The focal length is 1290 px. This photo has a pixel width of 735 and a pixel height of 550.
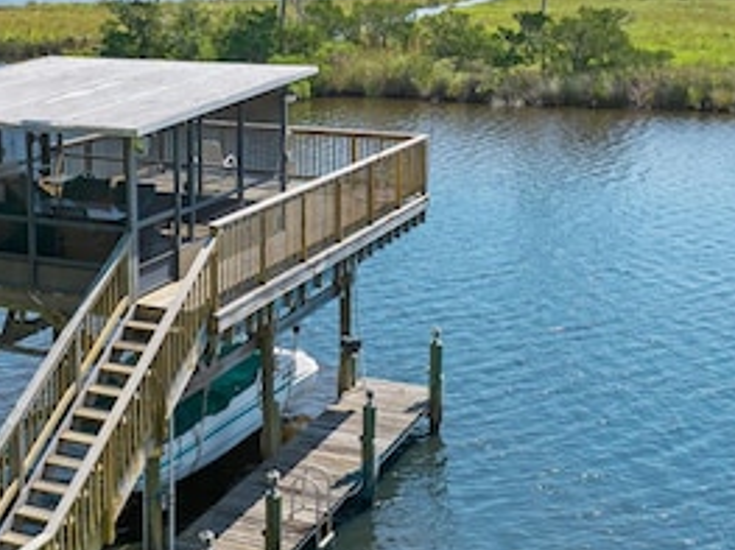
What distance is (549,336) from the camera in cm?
2955

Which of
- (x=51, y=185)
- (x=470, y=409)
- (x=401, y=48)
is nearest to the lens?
(x=51, y=185)

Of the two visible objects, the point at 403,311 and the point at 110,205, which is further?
the point at 403,311

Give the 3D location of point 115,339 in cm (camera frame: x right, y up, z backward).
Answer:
(-315, -80, -1604)

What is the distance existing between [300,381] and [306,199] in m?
5.44

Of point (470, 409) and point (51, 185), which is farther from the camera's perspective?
point (470, 409)

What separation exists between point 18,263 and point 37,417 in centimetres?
261

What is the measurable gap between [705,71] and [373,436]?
166ft

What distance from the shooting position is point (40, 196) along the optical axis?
19600 mm

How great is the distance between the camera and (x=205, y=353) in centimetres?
1731

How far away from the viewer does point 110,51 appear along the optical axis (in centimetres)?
7454

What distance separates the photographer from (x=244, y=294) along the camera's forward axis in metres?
17.7

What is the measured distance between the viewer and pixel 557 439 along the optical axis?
2392cm

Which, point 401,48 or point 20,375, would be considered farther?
point 401,48

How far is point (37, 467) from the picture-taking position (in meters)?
14.8

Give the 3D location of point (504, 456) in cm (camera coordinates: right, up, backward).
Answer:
(235, -313, -2317)

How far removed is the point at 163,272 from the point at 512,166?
111 ft

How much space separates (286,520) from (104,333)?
15.5ft

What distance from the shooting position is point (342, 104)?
2676 inches

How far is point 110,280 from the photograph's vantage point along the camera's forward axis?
16.2 metres

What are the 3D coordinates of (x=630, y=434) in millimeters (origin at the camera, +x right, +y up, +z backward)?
(4708, -2830, -24210)

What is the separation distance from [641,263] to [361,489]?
1694 cm

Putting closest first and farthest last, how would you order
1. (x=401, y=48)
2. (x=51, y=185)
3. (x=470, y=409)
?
(x=51, y=185), (x=470, y=409), (x=401, y=48)
